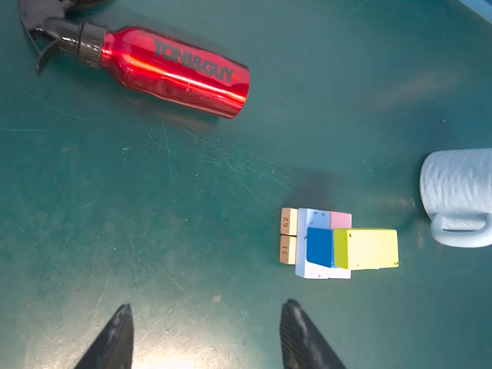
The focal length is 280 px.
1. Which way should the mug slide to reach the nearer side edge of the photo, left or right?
right
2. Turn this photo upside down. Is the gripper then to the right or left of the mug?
right
